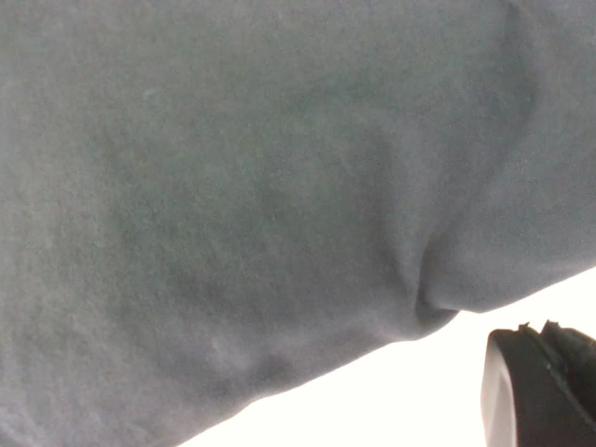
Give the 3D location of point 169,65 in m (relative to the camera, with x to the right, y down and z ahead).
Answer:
(-0.039, -0.048, 0.172)

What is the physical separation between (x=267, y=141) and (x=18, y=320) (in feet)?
0.30

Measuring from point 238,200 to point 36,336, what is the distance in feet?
0.24

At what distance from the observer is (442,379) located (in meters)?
0.21

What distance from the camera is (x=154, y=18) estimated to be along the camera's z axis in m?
0.17

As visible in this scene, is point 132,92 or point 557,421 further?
point 132,92

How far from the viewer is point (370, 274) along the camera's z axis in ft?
0.59

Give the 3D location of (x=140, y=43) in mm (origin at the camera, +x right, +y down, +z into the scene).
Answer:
(-47, -54, 170)

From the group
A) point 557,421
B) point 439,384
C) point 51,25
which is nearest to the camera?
point 557,421

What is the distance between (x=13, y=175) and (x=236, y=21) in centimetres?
8.1

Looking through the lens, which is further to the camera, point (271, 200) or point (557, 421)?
point (271, 200)

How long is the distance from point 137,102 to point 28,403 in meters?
0.10

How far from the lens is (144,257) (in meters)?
0.17

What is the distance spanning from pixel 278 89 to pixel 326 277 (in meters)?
0.06

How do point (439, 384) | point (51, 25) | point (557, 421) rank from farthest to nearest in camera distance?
point (439, 384)
point (51, 25)
point (557, 421)

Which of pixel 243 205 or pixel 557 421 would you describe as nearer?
pixel 557 421

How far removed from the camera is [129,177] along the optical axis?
0.17 metres

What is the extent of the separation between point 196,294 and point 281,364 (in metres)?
0.04

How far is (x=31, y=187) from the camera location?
0.17 m

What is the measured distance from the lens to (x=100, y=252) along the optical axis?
0.17 metres

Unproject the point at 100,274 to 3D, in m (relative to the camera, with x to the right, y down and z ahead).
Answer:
(-0.060, 0.016, 0.175)

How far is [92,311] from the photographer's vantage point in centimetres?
17.5

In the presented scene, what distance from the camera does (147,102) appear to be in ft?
0.56
